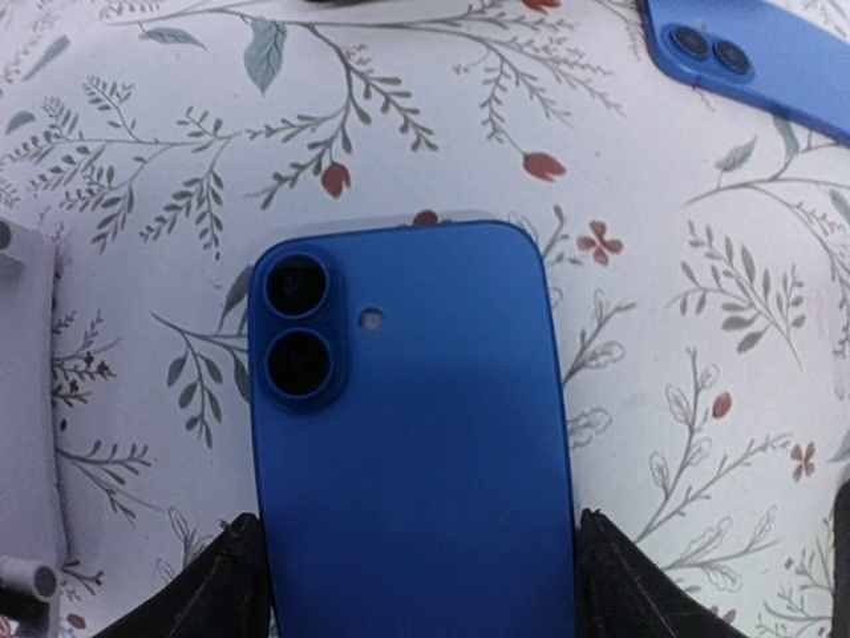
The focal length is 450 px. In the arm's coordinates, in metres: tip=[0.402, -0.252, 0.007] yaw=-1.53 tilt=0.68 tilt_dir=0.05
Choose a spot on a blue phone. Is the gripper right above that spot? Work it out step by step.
Blue phone: at (751, 52)
Where the gripper would land: (422, 541)
Offset right in the picture ≈ 0.126 m
Offset up in the picture ≈ 0.153 m
Picture right, in the arm's axes = (cos(yaw), sin(yaw)) = (cos(-1.53), sin(-1.53)) = (0.041, -0.999)
Picture up, in the arm's axes = (-sin(yaw), cos(yaw)) = (0.999, 0.041)
Move = offset right · picture right + offset up · picture up = 0.126 · (0.041, -0.999) + 0.153 · (0.999, 0.041) = (0.158, -0.120) m
New position = tip + move = (0.402, -0.252) + (0.158, -0.120) = (0.560, -0.372) m
Length of the move = √(0.158² + (-0.120)²) = 0.198 m
Lined up (within 0.02 m)? 0.198 ≥ 0.02, so no
